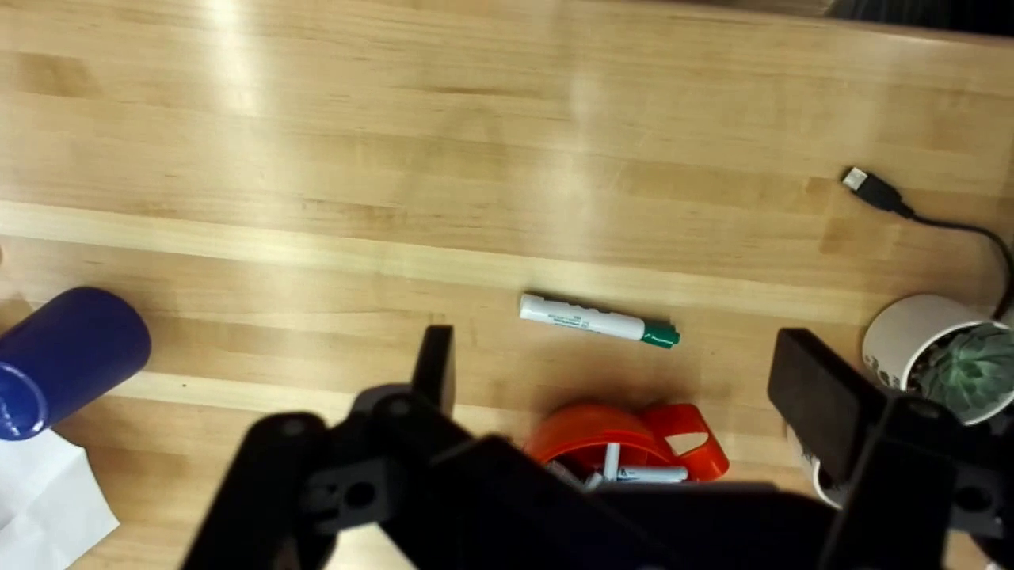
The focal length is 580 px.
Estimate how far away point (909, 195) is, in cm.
39.9
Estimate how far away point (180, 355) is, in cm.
46.2
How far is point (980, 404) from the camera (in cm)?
40.3
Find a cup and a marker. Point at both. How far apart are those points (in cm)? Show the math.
Cup: at (75, 349), depth ≈ 40.4 cm
Marker: at (568, 315), depth ≈ 41.8 cm
Gap in the image plane ≈ 34.4 cm
Depth gap = 41.8 - 40.4 = 1.4 cm
Total distance = sqrt(gap in the image plane^2 + depth gap^2) = sqrt(34.4^2 + 1.4^2) = 34.4 cm
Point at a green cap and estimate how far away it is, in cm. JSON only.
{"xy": [660, 331], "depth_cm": 42.2}
